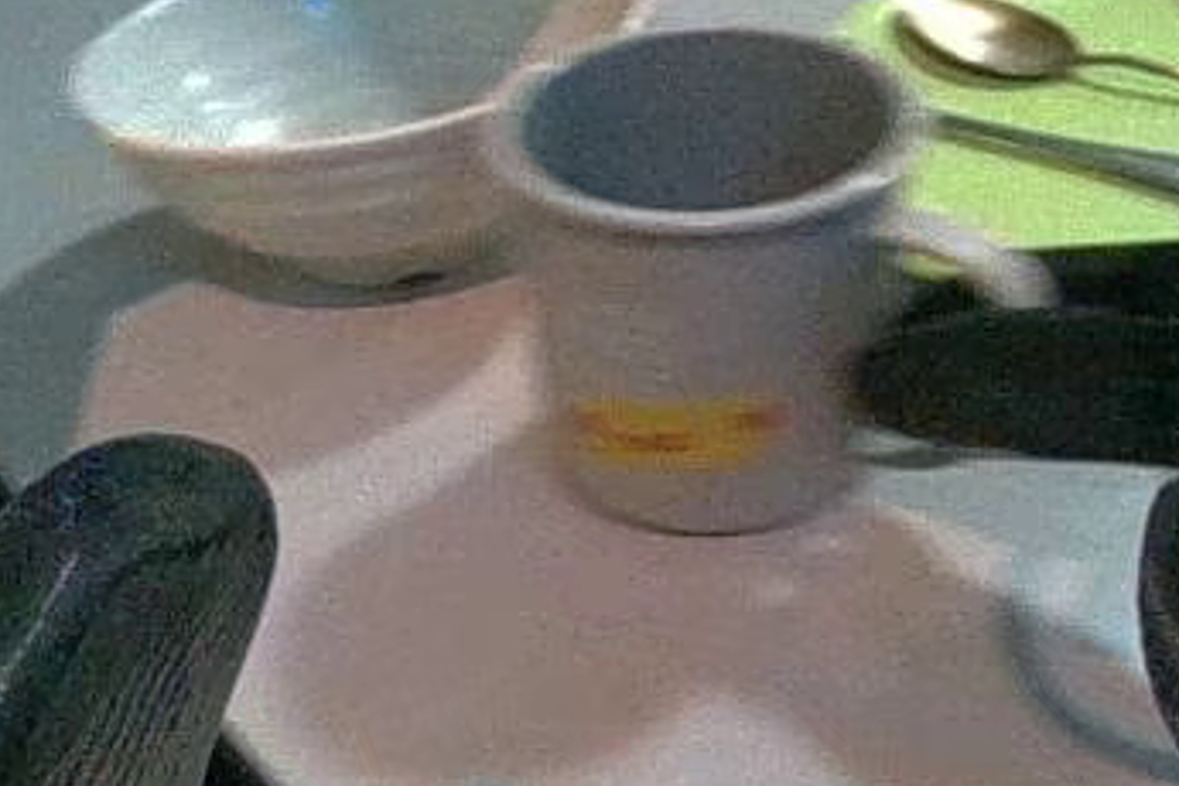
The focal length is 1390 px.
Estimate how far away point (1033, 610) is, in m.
0.251
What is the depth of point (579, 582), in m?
0.271
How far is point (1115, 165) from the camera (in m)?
0.373
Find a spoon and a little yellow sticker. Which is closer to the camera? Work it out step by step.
Spoon: pixel (972, 32), depth ≈ 43.9 cm
Little yellow sticker: pixel (715, 435), depth ≈ 25.8 cm
Compare the depths: 25.8 < 43.9
Answer: little yellow sticker
